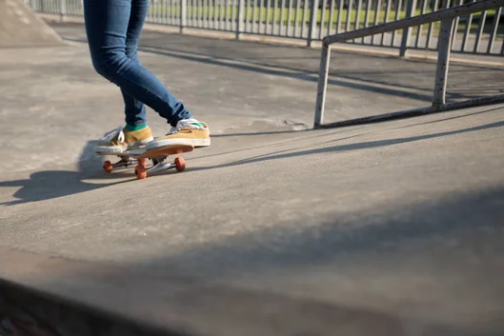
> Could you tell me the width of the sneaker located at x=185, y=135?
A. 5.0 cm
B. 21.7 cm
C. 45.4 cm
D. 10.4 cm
D
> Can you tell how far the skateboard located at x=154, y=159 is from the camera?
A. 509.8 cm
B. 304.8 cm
B
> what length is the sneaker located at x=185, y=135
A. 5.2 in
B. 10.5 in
B
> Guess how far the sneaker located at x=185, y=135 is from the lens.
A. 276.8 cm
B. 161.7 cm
A
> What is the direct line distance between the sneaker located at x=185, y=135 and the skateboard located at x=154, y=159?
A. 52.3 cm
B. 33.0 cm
B
